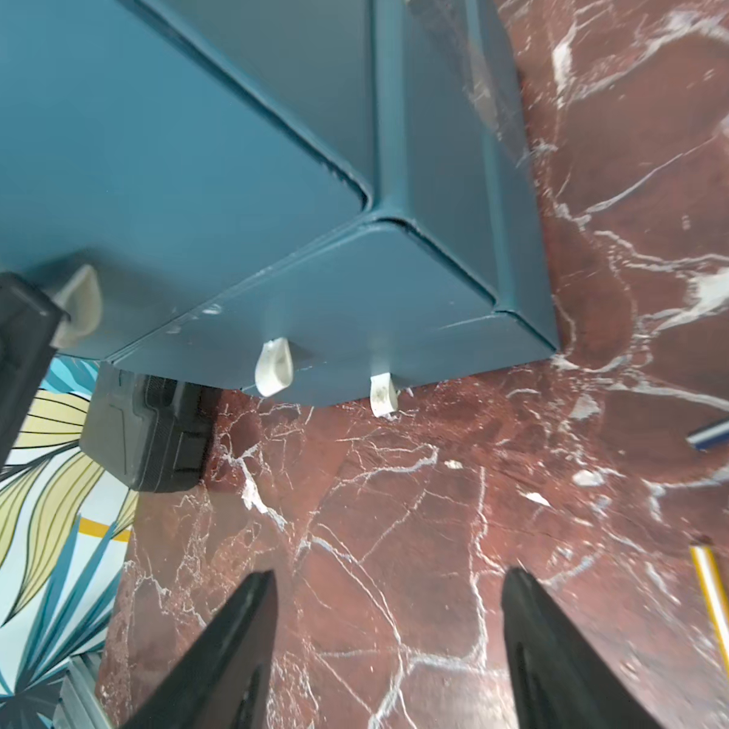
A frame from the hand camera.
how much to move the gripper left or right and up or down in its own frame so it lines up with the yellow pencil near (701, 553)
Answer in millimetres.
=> 126 to the right, 51 down
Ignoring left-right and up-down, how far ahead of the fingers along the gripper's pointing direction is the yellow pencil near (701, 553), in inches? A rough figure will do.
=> 2
